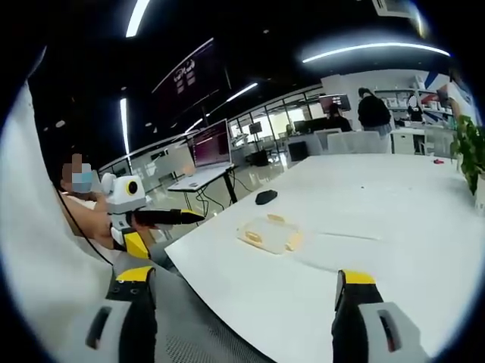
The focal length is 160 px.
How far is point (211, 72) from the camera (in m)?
0.558
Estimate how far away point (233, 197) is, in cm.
103.6
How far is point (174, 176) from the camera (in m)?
4.983
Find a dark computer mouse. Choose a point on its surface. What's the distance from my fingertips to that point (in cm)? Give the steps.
Where the fingertips would meet: pixel (256, 258), depth ≈ 12.8 cm
Dark computer mouse: pixel (265, 197), depth ≈ 63.5 cm
Ahead = object depth - fingertip depth = 63.5 - 12.8 = 50.7 cm
Right of the fingertips ≈ 7.8 cm
Down from the fingertips ≈ -4.1 cm
Distance = √(ahead² + right² + down²) = √(50.7² + 7.8² + (-4.1)²) = 51.5 cm
